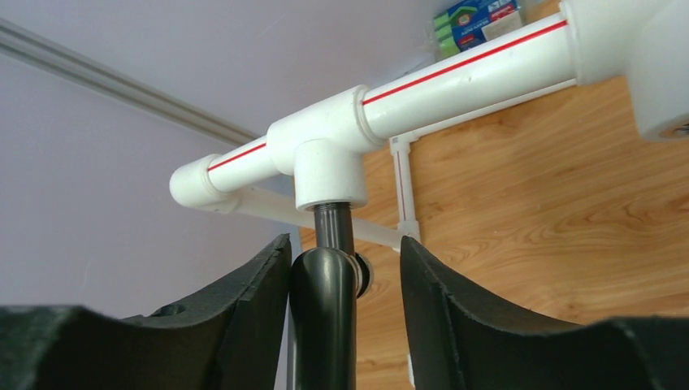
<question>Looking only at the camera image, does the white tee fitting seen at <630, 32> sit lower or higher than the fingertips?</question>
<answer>The white tee fitting seen at <630, 32> is higher in the camera image.</answer>
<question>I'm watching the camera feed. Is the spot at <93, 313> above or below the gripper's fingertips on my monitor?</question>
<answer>The spot at <93, 313> appears below the gripper's fingertips in the photo.</answer>
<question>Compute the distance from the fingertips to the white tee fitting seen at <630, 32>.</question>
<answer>4.7 inches in a straight line.</answer>
